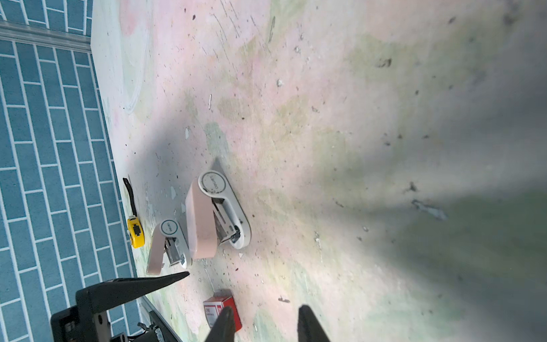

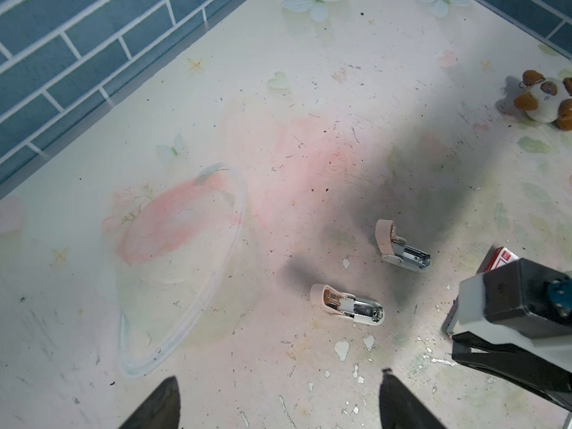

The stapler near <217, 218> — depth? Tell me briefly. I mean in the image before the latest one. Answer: Estimated at 177 millimetres.
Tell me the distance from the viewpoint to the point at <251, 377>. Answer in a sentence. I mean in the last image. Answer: The camera is 301 millimetres from the point at <251, 377>.
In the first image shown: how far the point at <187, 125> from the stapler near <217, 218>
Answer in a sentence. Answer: That's roughly 117 millimetres.
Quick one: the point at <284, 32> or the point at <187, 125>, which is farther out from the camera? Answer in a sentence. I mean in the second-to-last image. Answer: I think the point at <187, 125>.
